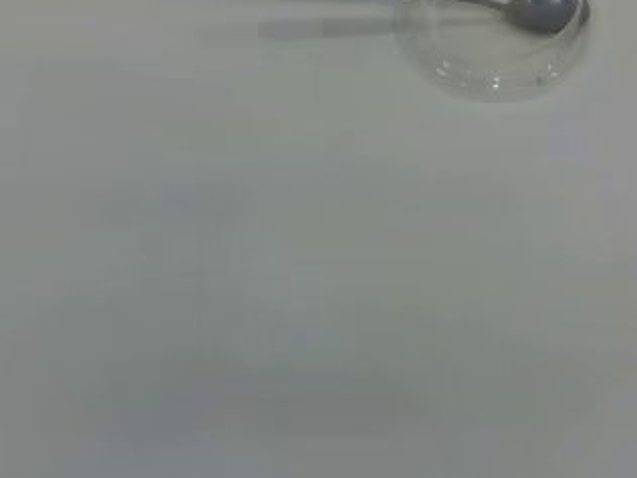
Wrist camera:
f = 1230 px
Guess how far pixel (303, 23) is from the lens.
594 millimetres
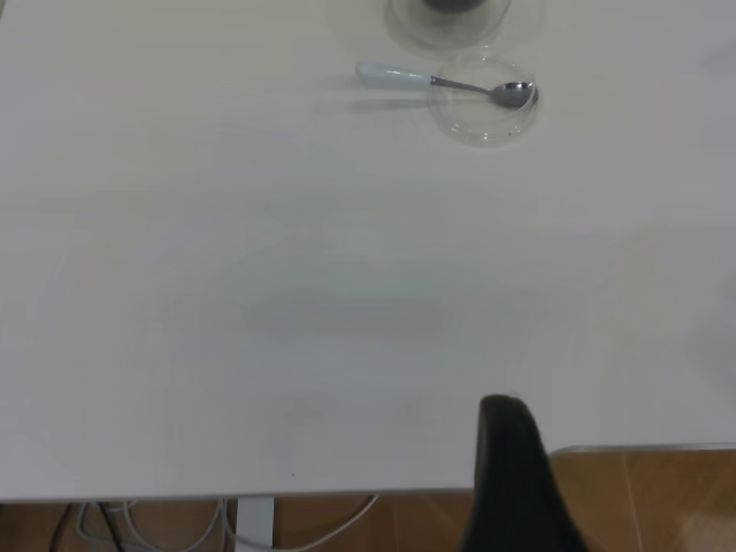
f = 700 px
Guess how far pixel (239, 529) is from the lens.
1249 millimetres
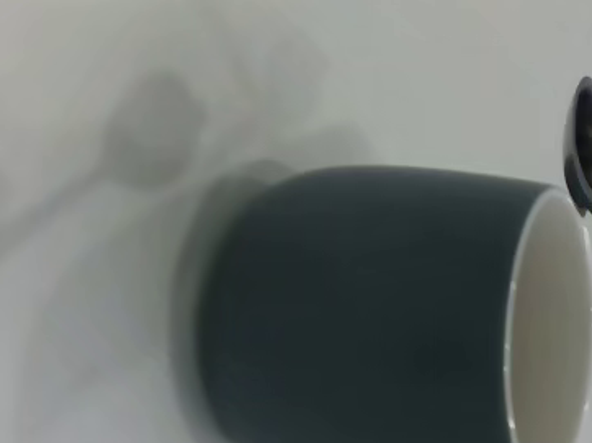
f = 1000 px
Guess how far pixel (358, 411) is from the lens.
252 millimetres
